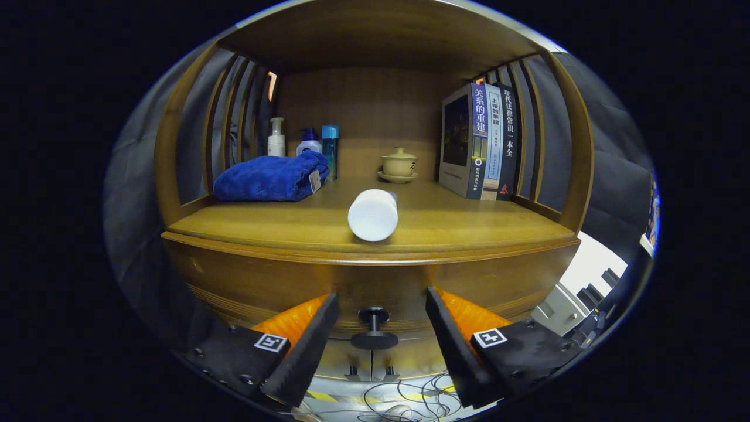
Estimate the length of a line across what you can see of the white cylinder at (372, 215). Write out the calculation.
Physical size ≈ 3.6 cm
Edges: (348, 215), (397, 215)
Size in the image = 397 - 348 = 49 px
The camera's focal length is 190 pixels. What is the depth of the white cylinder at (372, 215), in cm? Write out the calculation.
Depth = focal length · physical size / size in the image = 190 · 3.6 / 49 = 14.0 cm
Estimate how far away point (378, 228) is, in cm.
14.1
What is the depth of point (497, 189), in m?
0.29
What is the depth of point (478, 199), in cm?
29.7
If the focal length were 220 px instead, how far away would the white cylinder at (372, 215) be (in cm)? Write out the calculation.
Depth = focal length · physical size / size in the image = 220 · 3.6 / 49 = 16.2 cm
